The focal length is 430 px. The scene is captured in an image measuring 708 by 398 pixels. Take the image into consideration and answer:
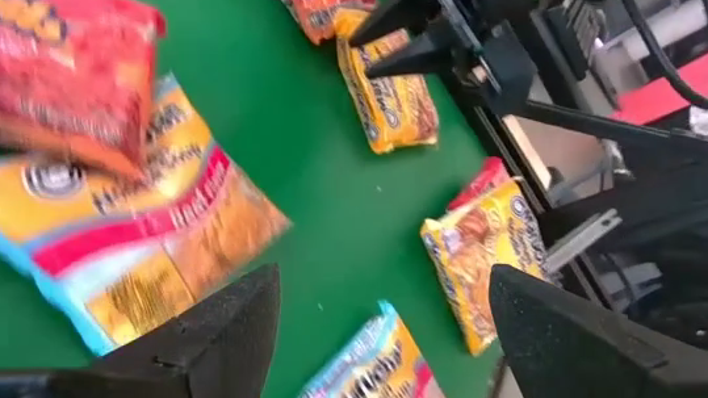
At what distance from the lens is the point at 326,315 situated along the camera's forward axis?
0.980 ft

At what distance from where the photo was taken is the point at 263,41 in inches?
14.07

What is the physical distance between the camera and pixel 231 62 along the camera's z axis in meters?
0.323

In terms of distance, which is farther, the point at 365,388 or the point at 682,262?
the point at 682,262

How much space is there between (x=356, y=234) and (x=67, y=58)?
0.227 m

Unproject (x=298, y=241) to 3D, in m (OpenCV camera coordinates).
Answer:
(-0.040, 0.030, 0.307)

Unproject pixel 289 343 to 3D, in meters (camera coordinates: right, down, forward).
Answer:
(-0.041, 0.092, 0.269)

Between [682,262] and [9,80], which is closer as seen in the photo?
[9,80]

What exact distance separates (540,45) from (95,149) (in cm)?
89.9

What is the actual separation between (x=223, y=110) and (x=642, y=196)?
0.507 metres

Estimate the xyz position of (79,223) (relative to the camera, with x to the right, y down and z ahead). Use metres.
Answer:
(-0.118, 0.011, 0.179)

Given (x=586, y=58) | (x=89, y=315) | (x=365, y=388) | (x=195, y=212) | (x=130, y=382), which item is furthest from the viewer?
(x=586, y=58)

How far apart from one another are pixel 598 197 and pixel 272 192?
1.510 ft

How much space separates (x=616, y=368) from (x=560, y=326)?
0.55 inches

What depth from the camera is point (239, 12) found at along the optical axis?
34.9 cm

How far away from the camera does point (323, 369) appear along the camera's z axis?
0.275m

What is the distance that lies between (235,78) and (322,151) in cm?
9.0

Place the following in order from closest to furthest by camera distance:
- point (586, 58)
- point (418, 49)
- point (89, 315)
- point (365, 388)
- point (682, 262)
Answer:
point (89, 315)
point (365, 388)
point (418, 49)
point (586, 58)
point (682, 262)

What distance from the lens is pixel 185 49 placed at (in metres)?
0.298

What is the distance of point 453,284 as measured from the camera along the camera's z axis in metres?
0.383

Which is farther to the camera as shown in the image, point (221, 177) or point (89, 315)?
point (221, 177)

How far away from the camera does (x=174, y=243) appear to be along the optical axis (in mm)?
201

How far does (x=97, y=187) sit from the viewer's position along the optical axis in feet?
0.614
